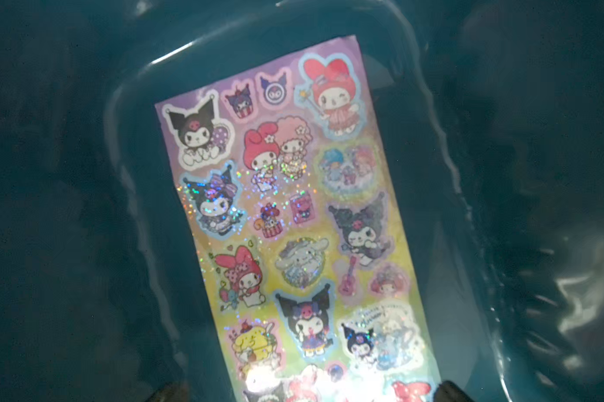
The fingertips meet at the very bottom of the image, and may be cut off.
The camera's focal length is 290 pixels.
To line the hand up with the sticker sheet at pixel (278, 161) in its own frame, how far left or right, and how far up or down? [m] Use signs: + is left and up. (+0.014, +0.058)
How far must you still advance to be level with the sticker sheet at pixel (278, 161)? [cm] 5.7
